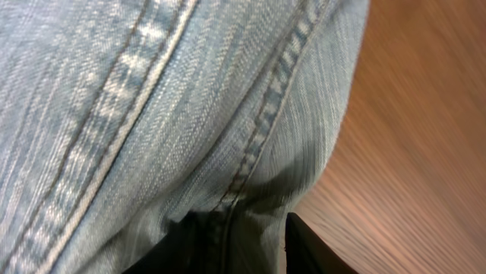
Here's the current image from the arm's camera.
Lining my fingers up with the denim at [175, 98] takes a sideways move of 2.6 centimetres left.
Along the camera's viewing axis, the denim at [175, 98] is 9.6 centimetres out.
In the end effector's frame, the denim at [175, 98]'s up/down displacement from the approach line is 4.4 centimetres up.
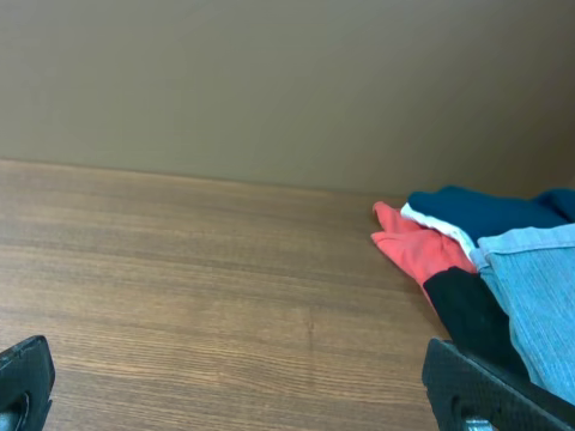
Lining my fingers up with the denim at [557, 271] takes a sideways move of 28.8 centimetres right.
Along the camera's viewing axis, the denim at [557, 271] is 35.9 centimetres out.
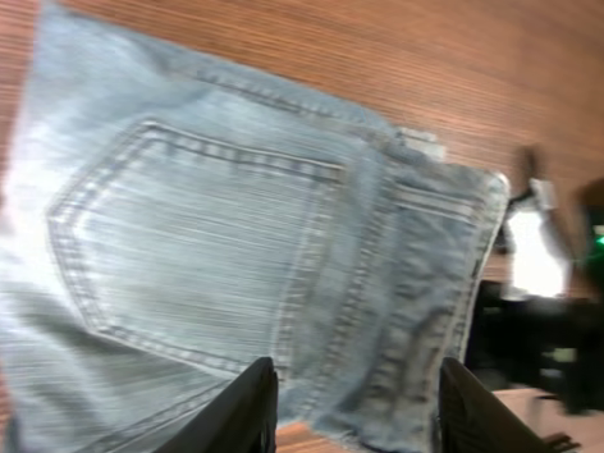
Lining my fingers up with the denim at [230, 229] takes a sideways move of 8.4 centimetres left.
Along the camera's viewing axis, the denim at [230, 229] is 26.8 centimetres out.
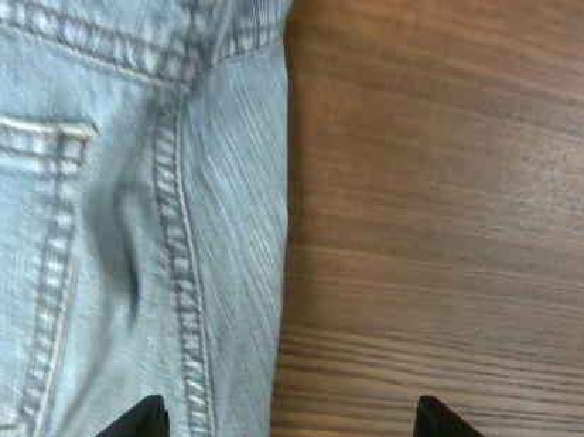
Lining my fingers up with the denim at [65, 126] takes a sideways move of 8.1 centimetres left.
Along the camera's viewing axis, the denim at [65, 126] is 16.3 centimetres out.
